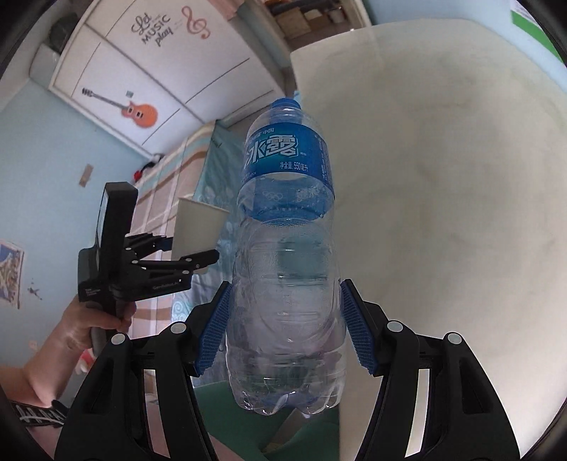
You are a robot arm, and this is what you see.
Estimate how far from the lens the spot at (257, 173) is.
12.2 cm
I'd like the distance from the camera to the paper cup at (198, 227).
23.3 cm
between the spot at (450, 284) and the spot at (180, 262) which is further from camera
the spot at (180, 262)
